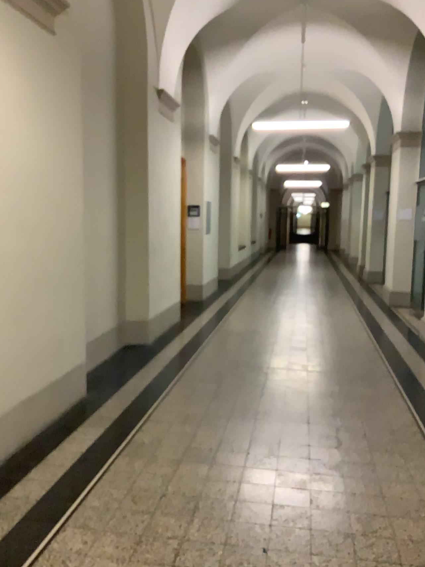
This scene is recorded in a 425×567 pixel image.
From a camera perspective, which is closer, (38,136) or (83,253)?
(38,136)

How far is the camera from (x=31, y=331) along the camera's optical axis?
3.59 metres

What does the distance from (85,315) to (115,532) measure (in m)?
2.29

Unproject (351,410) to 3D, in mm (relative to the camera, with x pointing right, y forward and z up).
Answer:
(1115, 4284, -1016)

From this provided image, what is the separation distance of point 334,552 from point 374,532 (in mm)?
298

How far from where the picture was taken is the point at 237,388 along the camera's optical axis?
187 inches

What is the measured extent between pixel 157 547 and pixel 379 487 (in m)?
1.35

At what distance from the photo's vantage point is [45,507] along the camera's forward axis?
9.29 ft

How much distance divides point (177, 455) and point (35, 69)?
8.82ft

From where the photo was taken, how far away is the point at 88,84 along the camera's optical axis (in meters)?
4.54

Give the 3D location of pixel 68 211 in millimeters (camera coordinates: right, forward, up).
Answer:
(-1117, 4163, 558)

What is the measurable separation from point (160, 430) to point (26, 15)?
2902 mm

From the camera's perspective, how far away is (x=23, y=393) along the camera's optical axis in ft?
11.5

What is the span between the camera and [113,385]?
4608mm

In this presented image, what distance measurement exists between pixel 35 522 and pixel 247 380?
2.59 metres

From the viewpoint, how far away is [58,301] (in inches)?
160

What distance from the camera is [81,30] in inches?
170

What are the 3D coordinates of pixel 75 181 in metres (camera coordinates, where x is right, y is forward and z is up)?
(-1.09, 4.29, 0.81)

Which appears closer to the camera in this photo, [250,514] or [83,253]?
[250,514]

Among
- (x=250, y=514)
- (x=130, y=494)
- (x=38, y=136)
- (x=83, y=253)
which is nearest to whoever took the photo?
(x=250, y=514)

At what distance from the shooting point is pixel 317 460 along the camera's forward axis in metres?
3.39

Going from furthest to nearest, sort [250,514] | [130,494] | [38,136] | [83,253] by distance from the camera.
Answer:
[83,253] → [38,136] → [130,494] → [250,514]
